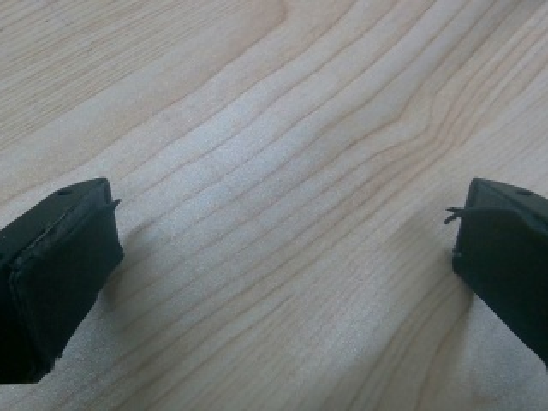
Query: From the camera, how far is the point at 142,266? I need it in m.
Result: Looks like 0.100 m.
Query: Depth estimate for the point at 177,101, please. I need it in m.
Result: Somewhere near 0.121 m.
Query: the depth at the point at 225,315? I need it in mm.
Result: Roughly 96 mm.
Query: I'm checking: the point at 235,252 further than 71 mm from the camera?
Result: Yes
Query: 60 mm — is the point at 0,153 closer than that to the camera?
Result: No
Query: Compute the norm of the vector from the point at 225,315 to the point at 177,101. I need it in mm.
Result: 70 mm
